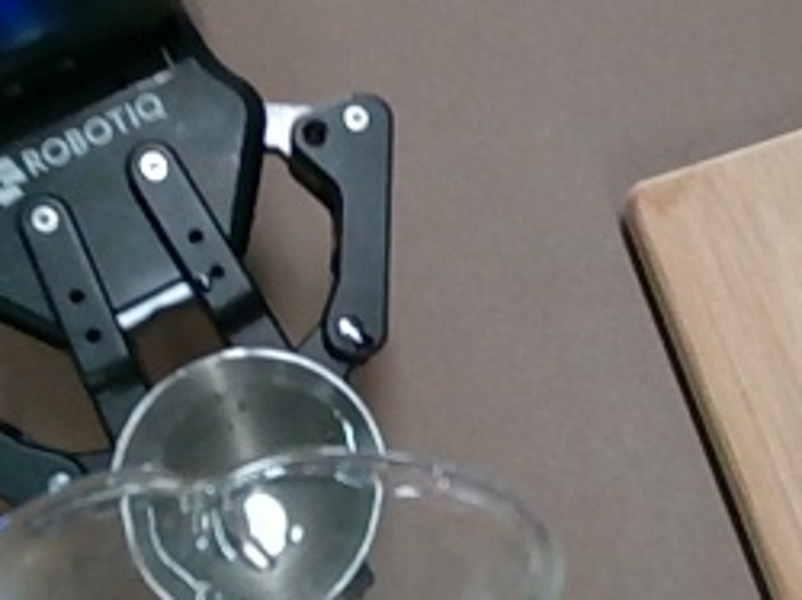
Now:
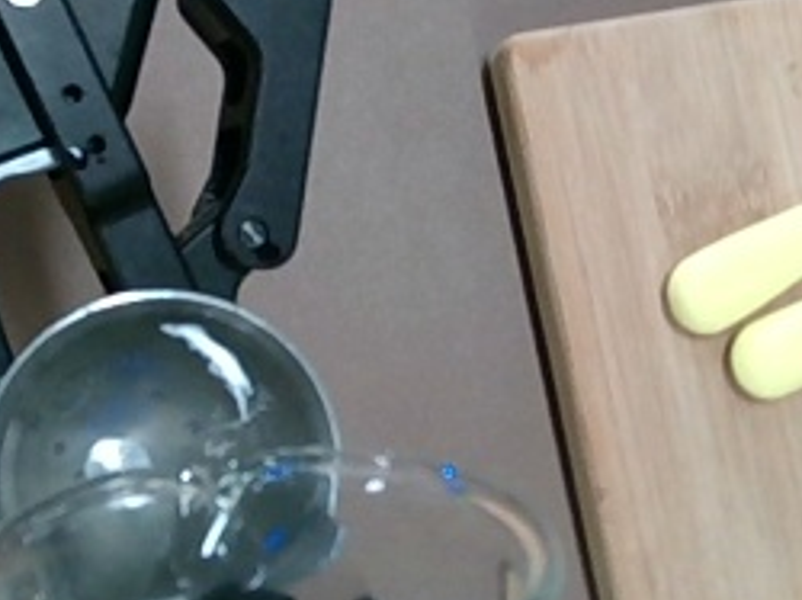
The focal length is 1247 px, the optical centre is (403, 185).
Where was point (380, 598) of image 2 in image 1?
moved
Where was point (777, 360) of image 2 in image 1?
out of view
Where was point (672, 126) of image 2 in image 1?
out of view
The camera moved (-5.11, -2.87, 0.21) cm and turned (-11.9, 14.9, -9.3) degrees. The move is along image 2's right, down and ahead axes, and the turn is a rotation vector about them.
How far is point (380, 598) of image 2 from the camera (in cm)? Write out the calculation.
Same point in image 1: it moved, so can't triangulate
Estimated depth ≈ 14.8 cm
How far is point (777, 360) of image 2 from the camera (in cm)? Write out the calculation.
Same point in image 1: out of view, so can't triangulate
Estimated depth ≈ 34.0 cm
